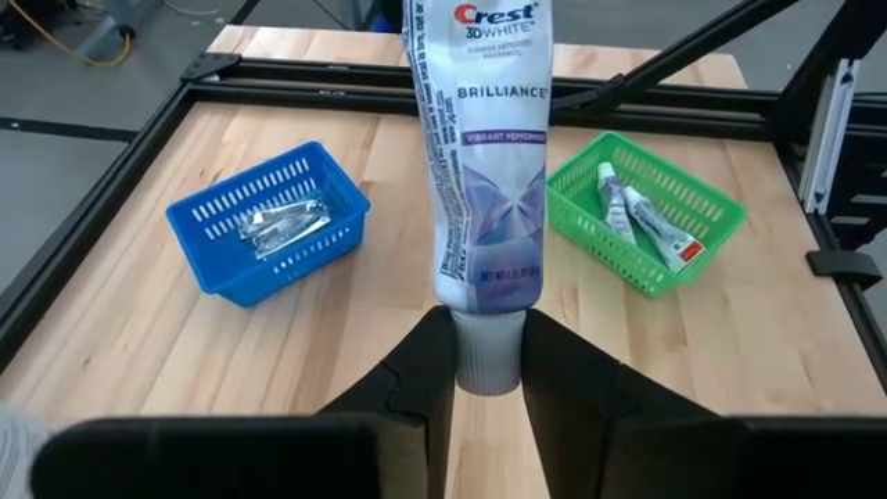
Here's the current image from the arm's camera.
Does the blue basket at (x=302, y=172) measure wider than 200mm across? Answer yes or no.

no

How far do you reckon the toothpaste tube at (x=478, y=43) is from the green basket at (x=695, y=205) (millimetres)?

roughly 414mm

